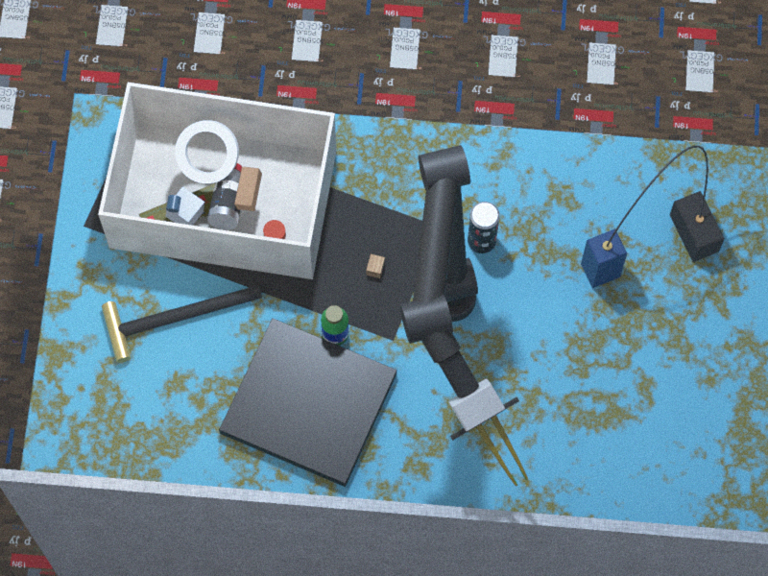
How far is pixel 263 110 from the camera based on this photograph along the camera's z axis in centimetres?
400.9

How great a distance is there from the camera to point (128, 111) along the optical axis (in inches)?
158.23

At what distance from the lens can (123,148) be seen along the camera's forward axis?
13.213 ft

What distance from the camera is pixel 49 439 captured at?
12.980 feet

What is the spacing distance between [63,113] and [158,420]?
1115 millimetres

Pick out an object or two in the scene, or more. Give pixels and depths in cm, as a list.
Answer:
- bottle (226, 202): 398.4 cm

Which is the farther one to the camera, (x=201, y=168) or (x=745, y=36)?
(x=745, y=36)

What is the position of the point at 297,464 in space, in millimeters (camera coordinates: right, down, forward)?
(-154, 312, 3922)

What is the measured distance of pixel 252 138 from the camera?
4141mm

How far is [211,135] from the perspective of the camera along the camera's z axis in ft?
13.615

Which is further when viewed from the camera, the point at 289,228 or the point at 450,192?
the point at 289,228

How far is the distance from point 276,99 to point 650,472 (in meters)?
1.380

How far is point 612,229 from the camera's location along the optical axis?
12.975ft

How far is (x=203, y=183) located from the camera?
13.509 ft

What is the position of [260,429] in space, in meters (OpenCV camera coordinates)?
(-0.219, 0.252, 3.935)

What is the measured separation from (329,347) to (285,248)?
203 millimetres

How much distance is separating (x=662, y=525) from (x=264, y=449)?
2.352 feet

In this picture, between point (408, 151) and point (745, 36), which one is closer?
point (408, 151)
